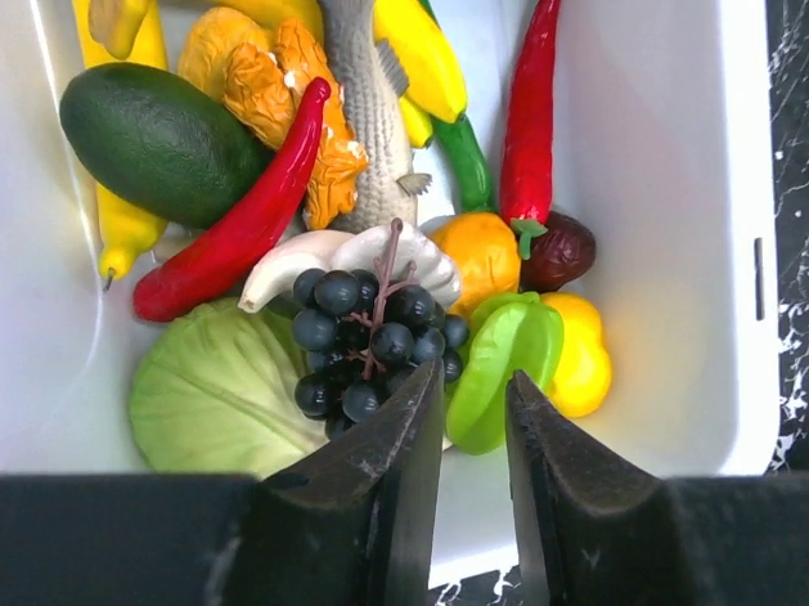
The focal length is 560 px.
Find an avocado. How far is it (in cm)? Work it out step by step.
Position in the image: (162, 146)
Endpoints: (119, 196), (193, 86)
Apparent size = √((193 − 119)² + (196 − 86)²) = 133 px
True size ≈ 5.6 cm
Depth = focal length × true size ÷ apparent size = 560 × 5.6 ÷ 133 = 23.6 cm
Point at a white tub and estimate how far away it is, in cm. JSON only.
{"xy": [661, 111], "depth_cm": 27.0}
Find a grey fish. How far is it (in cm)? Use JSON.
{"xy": [363, 62], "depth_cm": 26.8}
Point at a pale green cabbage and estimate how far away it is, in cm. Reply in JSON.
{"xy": [219, 422], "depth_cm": 24.6}
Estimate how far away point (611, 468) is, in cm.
7.8
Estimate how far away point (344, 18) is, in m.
0.260
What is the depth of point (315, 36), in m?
0.263
